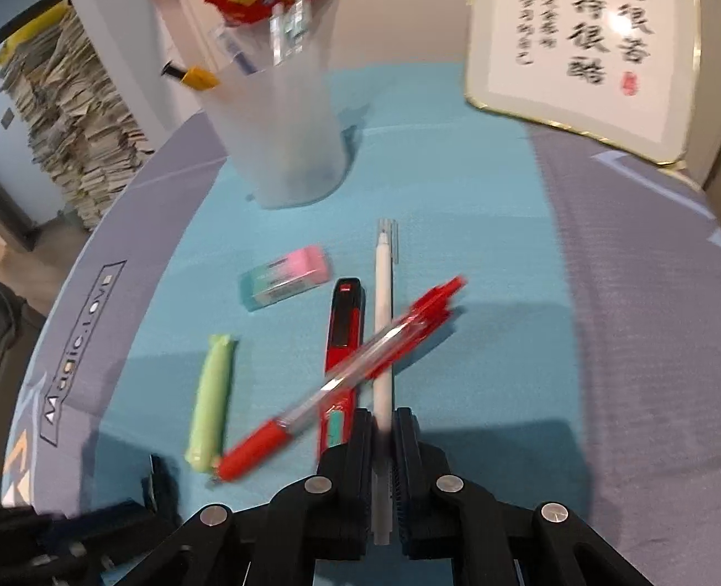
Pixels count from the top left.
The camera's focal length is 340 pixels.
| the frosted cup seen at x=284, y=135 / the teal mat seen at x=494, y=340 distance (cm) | 15.1 |
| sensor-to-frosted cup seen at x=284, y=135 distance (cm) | 17.2 |
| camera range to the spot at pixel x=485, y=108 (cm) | 24.0 |
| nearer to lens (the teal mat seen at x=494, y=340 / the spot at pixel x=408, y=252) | teal mat seen at x=494, y=340 |
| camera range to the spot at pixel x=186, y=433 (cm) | 14.1 |
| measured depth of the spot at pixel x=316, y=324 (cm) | 16.0 |
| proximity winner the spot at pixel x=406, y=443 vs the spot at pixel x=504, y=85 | spot at pixel x=406, y=443 |
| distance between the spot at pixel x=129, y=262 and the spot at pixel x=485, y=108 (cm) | 31.9 |
